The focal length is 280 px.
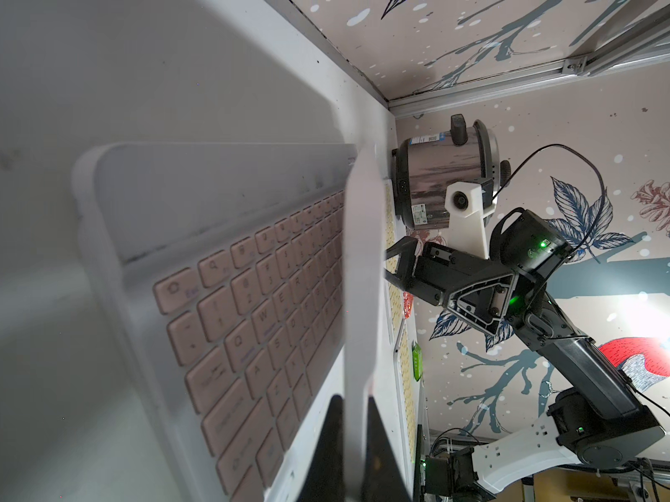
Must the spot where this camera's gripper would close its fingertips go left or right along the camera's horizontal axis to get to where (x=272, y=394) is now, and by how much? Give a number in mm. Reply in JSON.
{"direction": "left", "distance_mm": 34}

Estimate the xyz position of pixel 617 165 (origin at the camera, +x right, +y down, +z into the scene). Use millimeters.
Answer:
(631, -180, 592)

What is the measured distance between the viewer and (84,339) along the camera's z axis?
0.242 ft

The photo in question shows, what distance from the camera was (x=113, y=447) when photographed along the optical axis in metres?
0.079

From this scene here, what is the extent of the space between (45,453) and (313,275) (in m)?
0.127

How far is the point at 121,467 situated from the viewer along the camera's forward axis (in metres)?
0.081

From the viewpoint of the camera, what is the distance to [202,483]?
3.77 inches

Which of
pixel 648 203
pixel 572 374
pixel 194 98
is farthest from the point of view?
pixel 648 203

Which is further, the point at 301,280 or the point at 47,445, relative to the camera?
the point at 301,280

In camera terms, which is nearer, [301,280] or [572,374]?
[301,280]

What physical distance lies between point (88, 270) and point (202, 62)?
8.6cm

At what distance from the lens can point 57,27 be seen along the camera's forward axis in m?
0.072

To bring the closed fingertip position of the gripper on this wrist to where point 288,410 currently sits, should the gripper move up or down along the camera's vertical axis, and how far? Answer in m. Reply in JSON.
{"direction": "down", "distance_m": 0.026}

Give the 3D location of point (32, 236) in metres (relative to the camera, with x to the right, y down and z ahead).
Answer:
(-0.066, -0.003, 0.065)

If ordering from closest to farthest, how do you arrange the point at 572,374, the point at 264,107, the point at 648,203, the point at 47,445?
the point at 47,445, the point at 264,107, the point at 572,374, the point at 648,203

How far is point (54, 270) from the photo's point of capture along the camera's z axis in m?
0.069

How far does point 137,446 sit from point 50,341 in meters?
0.038

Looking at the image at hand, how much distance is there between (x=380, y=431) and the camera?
0.076m

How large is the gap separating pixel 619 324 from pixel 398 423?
642 millimetres

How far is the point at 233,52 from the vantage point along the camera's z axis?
13.2 centimetres

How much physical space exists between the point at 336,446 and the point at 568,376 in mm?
463

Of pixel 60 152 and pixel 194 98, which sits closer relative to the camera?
pixel 60 152

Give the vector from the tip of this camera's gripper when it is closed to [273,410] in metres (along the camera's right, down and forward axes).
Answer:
(-0.033, 0.020, 0.037)

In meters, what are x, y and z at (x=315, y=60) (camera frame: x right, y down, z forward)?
(-0.015, -0.144, 0.226)

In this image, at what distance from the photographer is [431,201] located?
1.735 feet

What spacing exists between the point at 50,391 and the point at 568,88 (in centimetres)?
87.4

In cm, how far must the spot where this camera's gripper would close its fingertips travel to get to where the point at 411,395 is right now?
57.3
